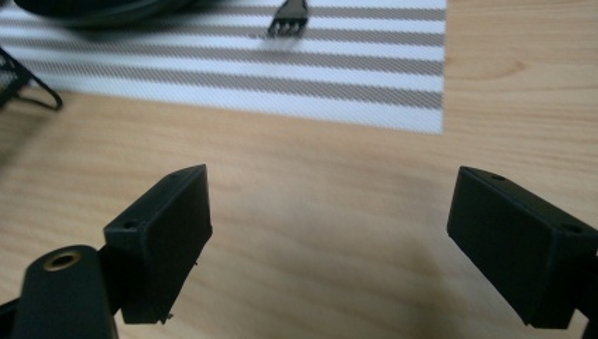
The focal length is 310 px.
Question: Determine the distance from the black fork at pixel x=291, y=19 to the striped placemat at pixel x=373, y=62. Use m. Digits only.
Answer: 0.07

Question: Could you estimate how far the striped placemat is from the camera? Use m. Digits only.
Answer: 0.17

